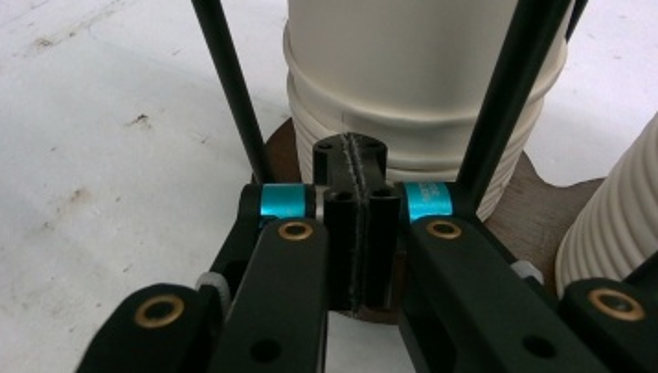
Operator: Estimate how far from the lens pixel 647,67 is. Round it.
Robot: 8 inches.
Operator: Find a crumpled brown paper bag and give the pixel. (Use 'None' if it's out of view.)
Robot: None
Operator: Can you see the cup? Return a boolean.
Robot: True
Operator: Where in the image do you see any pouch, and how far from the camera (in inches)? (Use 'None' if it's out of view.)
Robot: None
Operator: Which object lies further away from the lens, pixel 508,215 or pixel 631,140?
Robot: Pixel 631,140.
